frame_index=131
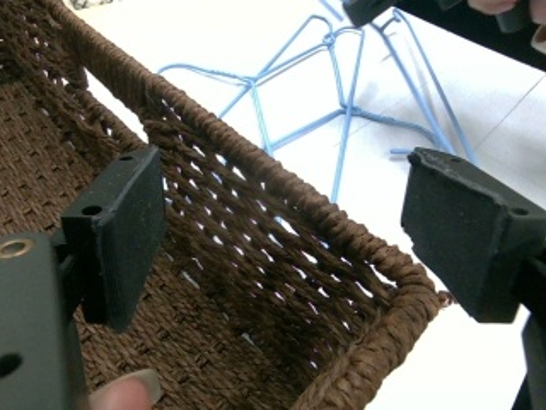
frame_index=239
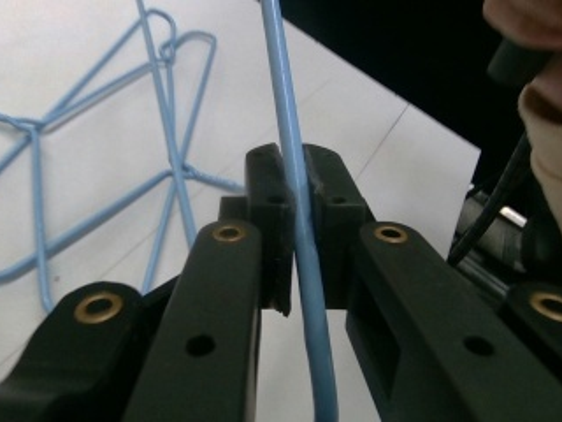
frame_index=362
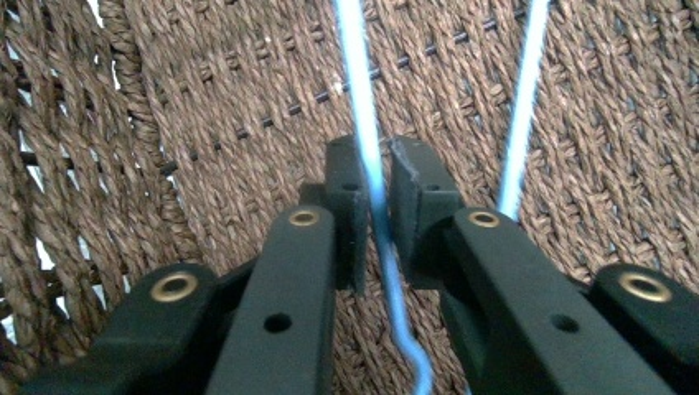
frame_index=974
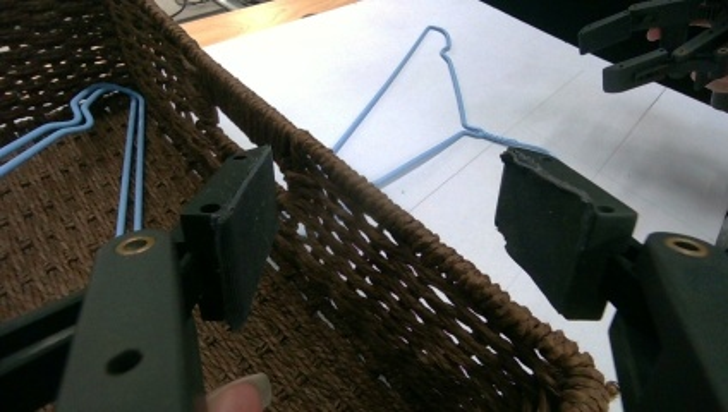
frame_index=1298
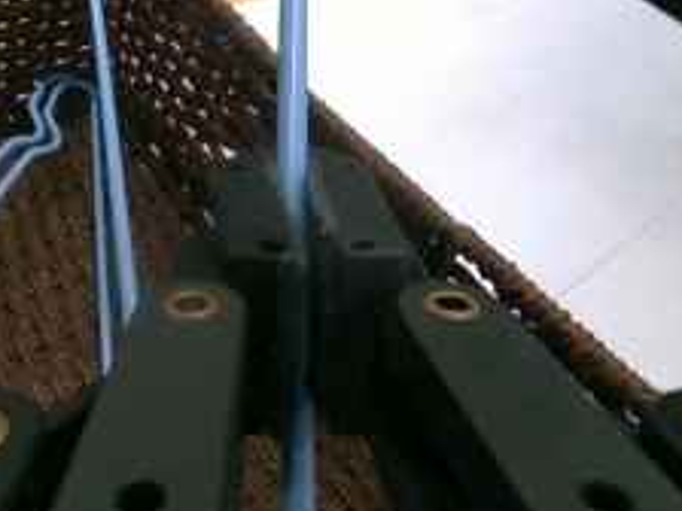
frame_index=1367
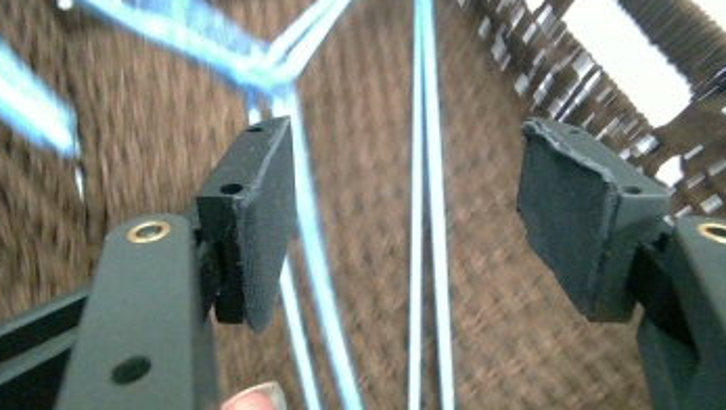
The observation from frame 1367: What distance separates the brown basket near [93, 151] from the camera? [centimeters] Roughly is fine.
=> 24 centimetres
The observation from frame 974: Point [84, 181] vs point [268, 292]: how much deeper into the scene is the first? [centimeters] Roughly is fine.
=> 4 centimetres
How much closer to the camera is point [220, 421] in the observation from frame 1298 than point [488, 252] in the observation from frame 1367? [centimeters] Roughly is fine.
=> 17 centimetres
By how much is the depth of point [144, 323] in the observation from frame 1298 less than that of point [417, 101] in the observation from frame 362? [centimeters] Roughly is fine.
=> 6 centimetres
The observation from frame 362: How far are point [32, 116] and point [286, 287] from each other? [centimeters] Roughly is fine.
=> 8 centimetres
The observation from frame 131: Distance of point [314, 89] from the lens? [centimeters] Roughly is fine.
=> 40 centimetres
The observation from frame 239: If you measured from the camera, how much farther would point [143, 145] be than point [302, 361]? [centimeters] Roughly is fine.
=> 5 centimetres
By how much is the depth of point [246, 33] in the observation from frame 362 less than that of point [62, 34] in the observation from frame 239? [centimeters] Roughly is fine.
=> 20 centimetres
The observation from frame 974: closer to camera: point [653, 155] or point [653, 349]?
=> point [653, 349]
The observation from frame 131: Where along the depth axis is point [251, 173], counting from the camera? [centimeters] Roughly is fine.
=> 14 centimetres
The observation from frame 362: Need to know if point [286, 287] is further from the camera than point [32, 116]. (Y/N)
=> N
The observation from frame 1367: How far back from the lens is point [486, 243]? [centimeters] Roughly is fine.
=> 23 centimetres
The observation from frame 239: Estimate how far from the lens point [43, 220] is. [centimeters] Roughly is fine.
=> 23 centimetres
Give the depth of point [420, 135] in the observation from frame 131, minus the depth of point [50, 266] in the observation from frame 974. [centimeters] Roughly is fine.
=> 14 centimetres
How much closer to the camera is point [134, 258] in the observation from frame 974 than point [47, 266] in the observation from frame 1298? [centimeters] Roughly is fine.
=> 22 centimetres
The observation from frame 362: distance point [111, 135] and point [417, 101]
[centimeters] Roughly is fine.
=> 11 centimetres
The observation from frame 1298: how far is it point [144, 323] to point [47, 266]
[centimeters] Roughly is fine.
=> 24 centimetres
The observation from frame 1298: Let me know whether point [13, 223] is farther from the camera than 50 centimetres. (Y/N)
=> N
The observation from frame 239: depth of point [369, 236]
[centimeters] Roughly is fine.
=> 8 centimetres
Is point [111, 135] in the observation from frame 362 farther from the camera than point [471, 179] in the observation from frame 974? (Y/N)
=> N
